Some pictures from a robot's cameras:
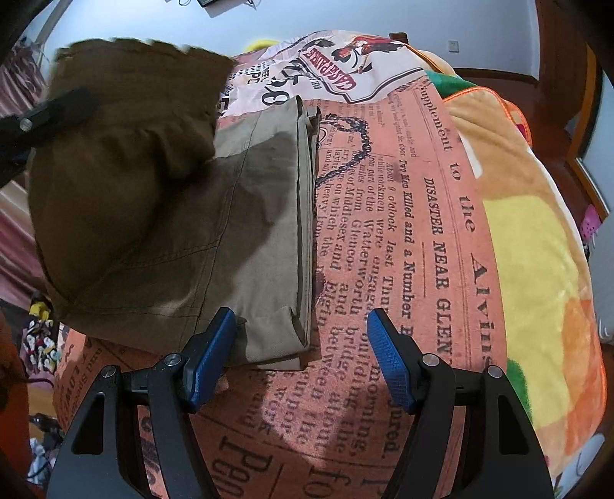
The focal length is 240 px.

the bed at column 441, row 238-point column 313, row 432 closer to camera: point column 313, row 432
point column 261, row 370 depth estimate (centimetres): 10.6
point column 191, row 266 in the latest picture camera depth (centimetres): 14.1
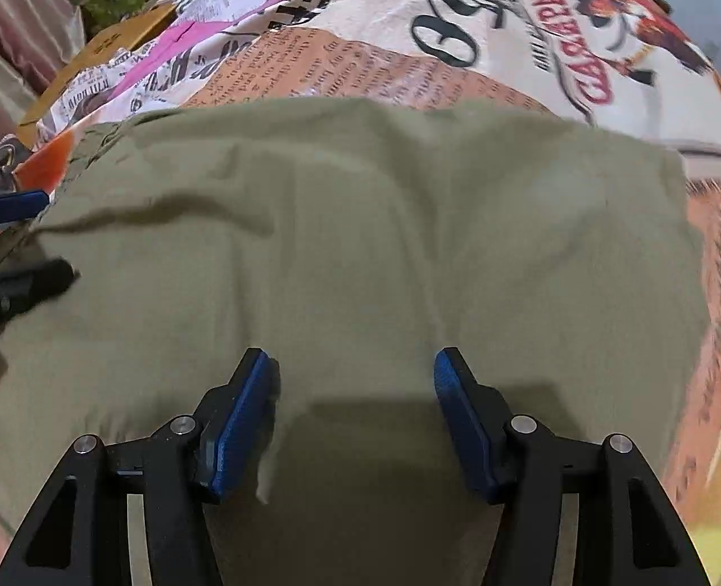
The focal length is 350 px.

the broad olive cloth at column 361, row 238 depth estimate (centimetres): 12.7
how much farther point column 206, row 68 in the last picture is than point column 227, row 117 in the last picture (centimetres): 7.6
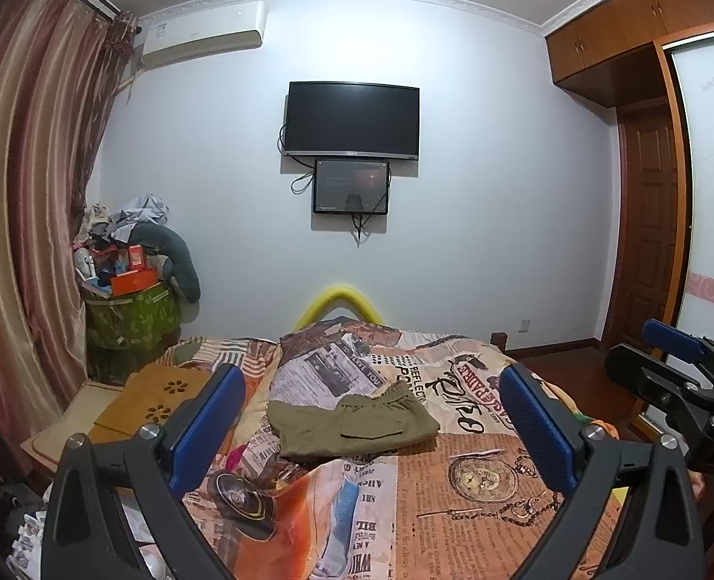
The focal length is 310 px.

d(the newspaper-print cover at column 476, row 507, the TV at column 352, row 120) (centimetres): 167.8
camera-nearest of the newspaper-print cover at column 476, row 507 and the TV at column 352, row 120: newspaper-print cover
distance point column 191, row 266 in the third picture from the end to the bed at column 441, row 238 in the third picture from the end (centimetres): 17.3
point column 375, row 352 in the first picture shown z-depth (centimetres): 9.8
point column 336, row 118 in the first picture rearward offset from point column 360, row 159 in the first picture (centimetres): 6.6
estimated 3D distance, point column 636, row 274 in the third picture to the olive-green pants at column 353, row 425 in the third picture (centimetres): 233.8
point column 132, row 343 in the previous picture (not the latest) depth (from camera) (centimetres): 11.1
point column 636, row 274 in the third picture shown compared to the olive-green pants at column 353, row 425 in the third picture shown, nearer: olive-green pants at column 353, row 425 in the third picture shown
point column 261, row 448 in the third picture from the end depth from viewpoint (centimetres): 7.7
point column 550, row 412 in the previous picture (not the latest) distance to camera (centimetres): 10.2
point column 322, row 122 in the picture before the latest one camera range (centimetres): 15.3
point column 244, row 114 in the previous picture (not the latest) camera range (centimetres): 15.2
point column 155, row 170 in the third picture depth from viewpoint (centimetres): 149.6
